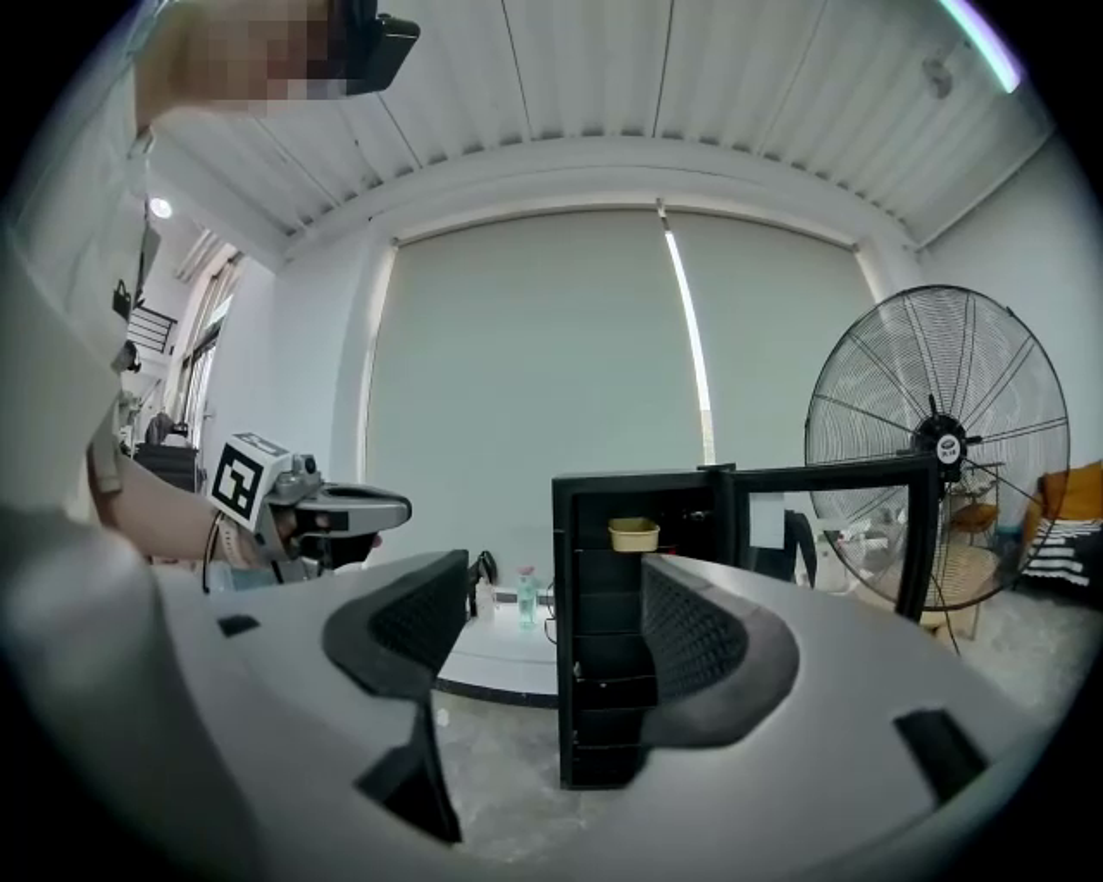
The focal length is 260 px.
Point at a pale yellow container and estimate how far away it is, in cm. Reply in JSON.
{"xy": [631, 534], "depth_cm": 54.9}
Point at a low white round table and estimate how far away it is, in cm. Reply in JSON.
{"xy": [504, 652], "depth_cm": 89.6}
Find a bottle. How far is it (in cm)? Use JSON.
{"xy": [526, 598], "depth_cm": 96.3}
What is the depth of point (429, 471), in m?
1.222
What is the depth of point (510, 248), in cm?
131.0
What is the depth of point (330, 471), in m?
1.054
